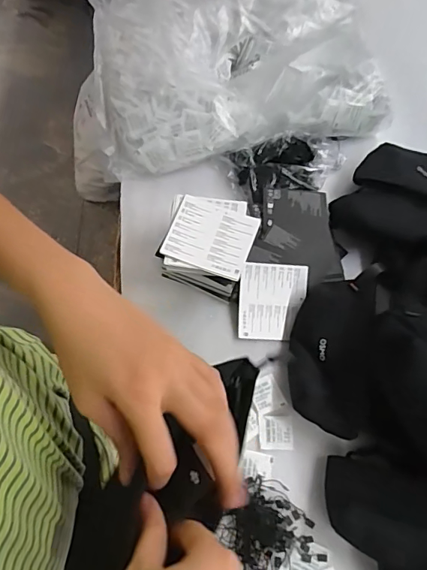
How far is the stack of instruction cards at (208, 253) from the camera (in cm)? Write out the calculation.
Edges: (242, 202), (208, 293)
Real size ≈ 12.6 cm
Size in pixels = √((242 − 208)² + (293 − 202)²) = 97 px
Focal length ≈ 460 px
Depth = focal length × real size ÷ size in pixels = 460 × 12.6 ÷ 97 = 59.8 cm
